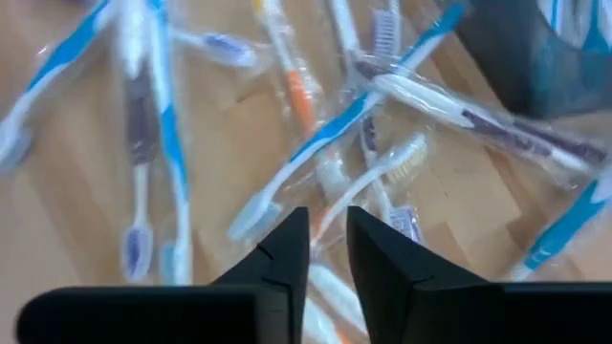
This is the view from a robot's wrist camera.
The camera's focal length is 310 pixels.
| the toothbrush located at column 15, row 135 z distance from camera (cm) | 17.8 |
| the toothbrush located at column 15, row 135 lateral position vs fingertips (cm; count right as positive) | -17.7 |
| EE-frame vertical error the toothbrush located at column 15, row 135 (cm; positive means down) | -1.2 |
